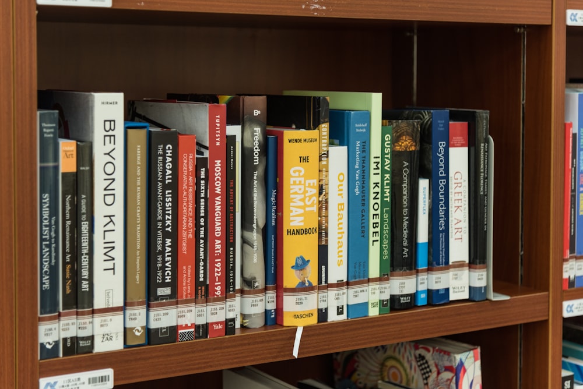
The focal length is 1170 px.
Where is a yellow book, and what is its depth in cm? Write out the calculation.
Location: (297, 225)
Opposite edges: (297, 131), (297, 325)
Apparent span = 325 - 131 = 194 px
Actual span ≈ 24.0 cm
Distance from the camera = focal length * actual span / apparent span = 1170 * 24.0 / 194 = 144.7 cm
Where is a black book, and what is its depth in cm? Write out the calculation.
Location: (67, 247)
Opposite edges: (67, 140), (67, 355)
Apparent span = 355 - 140 = 215 px
Actual span ≈ 24.4 cm
Distance from the camera = focal length * actual span / apparent span = 1170 * 24.4 / 215 = 132.8 cm
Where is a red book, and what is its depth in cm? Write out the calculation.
Location: (186, 237)
Opposite edges: (185, 340), (186, 134)
Apparent span = sqrt((186 - 185)^2 + (340 - 134)^2) = 206 px
Actual span ≈ 24.4 cm
Distance from the camera = focal length * actual span / apparent span = 1170 * 24.4 / 206 = 138.6 cm
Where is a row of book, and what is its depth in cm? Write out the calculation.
Location: (252, 213)
Opposite edges: (42, 230), (486, 195)
Apparent span = sqrt((486 - 42)^2 + (230 - 195)^2) = 445 px
Actual span ≈ 54.7 cm
Distance from the camera = focal length * actual span / apparent span = 1170 * 54.7 / 445 = 143.8 cm
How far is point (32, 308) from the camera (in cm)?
130.2
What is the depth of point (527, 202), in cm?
165.2
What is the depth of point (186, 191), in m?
1.375
